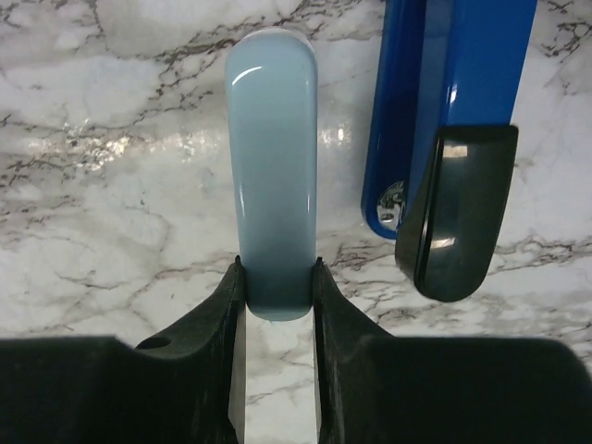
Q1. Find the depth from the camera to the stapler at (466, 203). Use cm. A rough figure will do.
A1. 11 cm

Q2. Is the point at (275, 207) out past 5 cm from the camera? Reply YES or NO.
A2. YES

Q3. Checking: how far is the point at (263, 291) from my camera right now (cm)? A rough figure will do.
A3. 14 cm

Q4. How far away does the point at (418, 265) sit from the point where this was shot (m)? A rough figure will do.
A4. 0.12 m

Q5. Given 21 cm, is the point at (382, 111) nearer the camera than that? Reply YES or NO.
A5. YES

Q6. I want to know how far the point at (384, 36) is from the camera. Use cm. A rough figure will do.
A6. 14 cm

